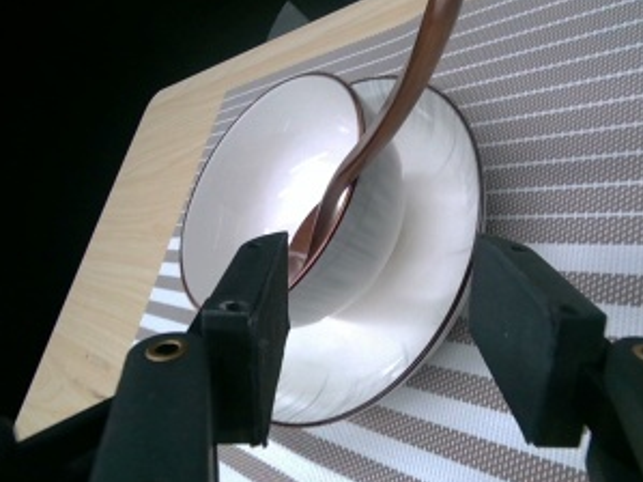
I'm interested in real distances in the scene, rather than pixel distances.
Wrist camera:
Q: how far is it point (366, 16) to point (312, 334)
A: Best guess: 233 mm.
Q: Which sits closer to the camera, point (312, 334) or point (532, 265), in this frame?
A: It's point (532, 265).
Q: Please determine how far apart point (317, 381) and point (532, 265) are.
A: About 161 mm apart.
